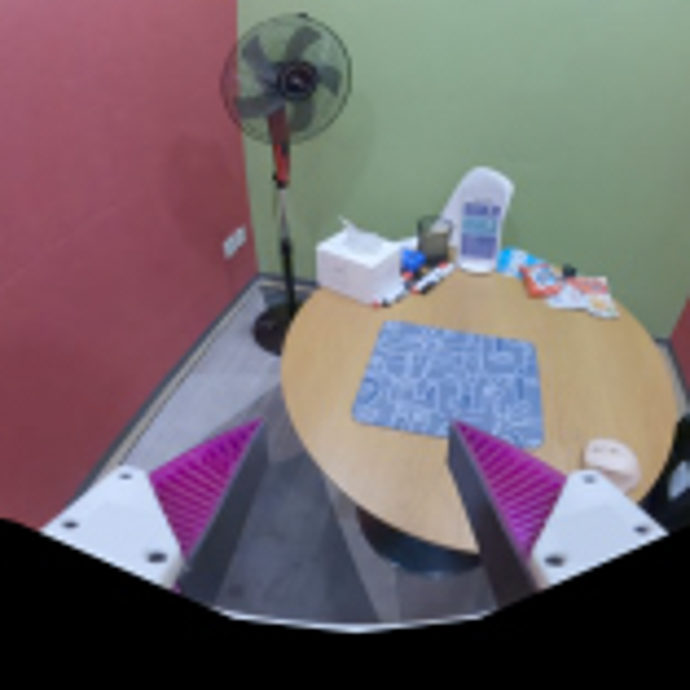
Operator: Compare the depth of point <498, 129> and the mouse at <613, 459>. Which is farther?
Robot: Point <498, 129>
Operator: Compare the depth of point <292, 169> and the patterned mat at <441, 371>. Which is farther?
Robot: Point <292, 169>
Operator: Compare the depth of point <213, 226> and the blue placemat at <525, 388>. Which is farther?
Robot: Point <213, 226>
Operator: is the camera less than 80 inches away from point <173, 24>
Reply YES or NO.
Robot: YES
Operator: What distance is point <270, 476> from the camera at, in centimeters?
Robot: ~127 centimeters
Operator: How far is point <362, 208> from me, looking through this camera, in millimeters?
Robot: ~1699 millimeters
